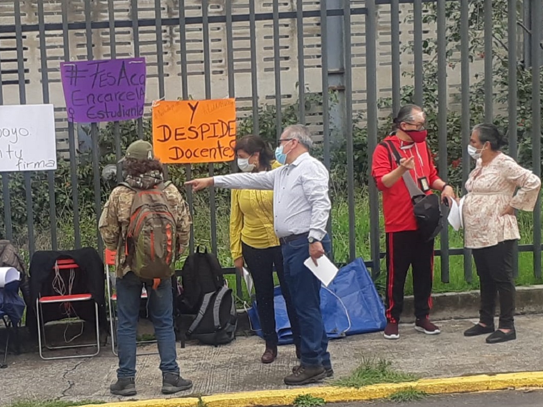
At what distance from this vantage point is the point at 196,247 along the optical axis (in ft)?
23.5

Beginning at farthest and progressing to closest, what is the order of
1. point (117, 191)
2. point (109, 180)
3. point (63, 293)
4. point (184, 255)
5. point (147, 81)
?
point (147, 81) → point (109, 180) → point (184, 255) → point (63, 293) → point (117, 191)

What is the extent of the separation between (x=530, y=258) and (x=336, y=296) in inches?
83.2

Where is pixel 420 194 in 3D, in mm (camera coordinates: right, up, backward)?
(1162, 71, -6095)

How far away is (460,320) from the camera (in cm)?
679

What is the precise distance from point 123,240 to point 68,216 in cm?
438

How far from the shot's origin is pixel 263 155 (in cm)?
570

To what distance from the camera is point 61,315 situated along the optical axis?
252 inches

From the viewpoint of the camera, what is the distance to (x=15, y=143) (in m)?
6.46

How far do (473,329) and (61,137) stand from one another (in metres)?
5.91

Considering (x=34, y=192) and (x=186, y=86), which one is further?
(x=34, y=192)

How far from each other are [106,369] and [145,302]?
746 mm

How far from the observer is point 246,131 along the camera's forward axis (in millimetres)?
9588

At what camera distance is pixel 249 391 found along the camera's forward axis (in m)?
5.27

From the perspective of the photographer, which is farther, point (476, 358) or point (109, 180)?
point (109, 180)

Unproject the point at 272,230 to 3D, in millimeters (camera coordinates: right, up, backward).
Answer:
(6, -192, -5637)

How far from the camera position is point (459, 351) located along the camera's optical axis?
19.5ft

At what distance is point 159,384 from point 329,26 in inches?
250

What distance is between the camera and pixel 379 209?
25.6 ft

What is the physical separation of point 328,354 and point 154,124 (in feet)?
7.87

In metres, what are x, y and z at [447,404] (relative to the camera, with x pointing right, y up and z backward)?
(1.13, -1.30, -5.02)

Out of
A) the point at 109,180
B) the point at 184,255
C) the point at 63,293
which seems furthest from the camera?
the point at 109,180
